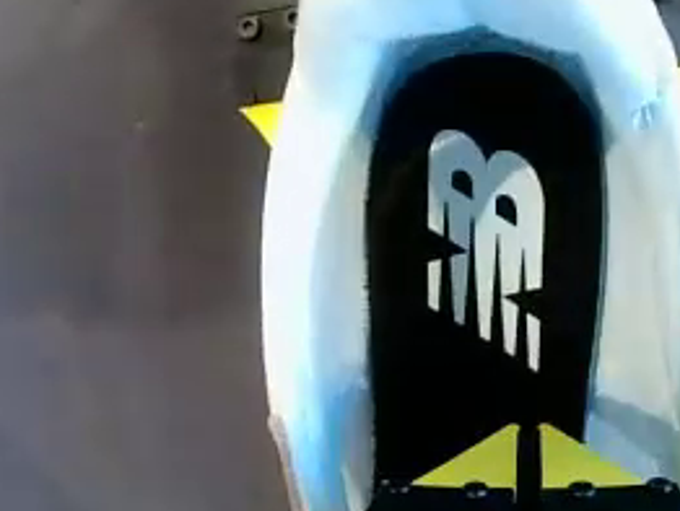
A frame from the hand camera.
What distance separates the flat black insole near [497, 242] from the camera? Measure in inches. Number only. 5.0
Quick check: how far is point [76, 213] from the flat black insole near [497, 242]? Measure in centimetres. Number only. 18.9
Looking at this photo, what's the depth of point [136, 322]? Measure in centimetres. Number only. 21.9
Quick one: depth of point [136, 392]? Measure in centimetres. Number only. 22.3
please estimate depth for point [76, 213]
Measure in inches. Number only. 9.0
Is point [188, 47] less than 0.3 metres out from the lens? Yes.
